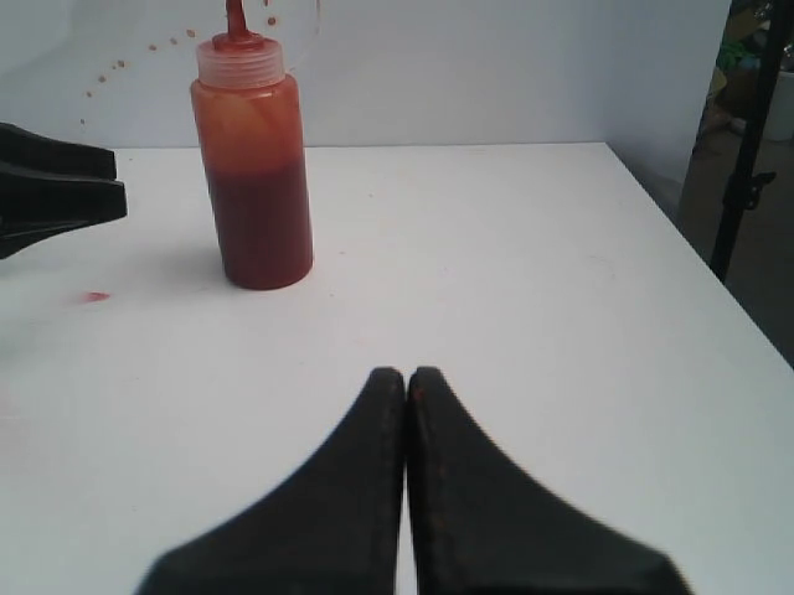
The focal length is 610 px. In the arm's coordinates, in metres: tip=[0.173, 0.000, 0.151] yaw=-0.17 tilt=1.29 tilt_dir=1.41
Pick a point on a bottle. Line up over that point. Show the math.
Bottle: pixel (254, 186)
Where the gripper would land: below the picture
Offset right in the picture ~ -0.101 m
Offset up in the picture ~ 0.316 m
Picture right, in the arm's axes = (cos(yaw), sin(yaw)) = (cos(-0.17), sin(-0.17)) = (0.986, -0.169)
Picture up, in the arm's axes = (-sin(yaw), cos(yaw)) = (0.169, 0.986)
Move = offset right * picture right + offset up * picture up = -0.101 * (0.986, -0.169) + 0.316 * (0.169, 0.986) = (-0.046, 0.329) m
Target = tip + move = (0.173, 0.000) + (-0.046, 0.329) = (0.127, 0.329) m
Length of the move = sqrt((-0.046)**2 + 0.329**2) = 0.332 m
Lined up before moving (within 0.02 m)? 0.332 >= 0.02, so no
